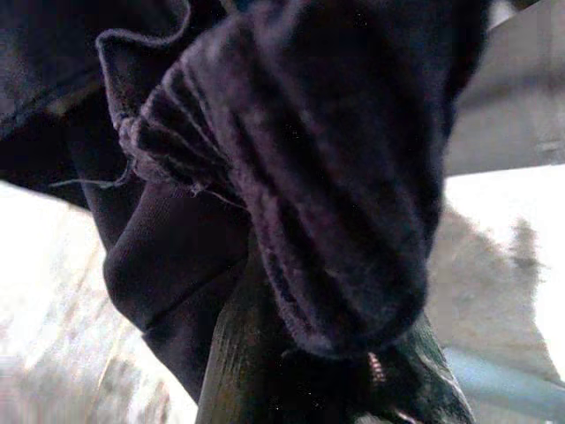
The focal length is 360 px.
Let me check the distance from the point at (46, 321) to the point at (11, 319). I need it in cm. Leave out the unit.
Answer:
5.2
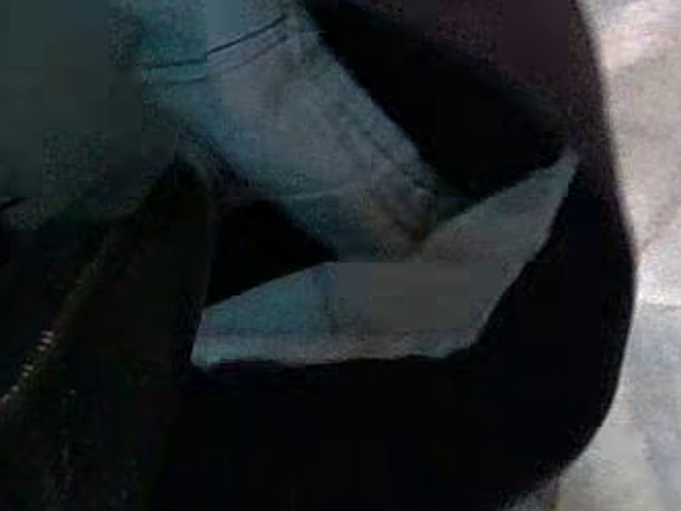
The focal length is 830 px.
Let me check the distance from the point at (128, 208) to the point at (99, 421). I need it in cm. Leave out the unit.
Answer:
2.0
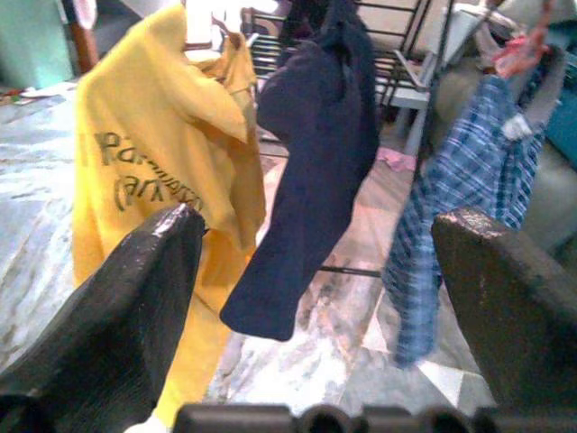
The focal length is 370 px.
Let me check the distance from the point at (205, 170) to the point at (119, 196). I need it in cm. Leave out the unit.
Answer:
9.3
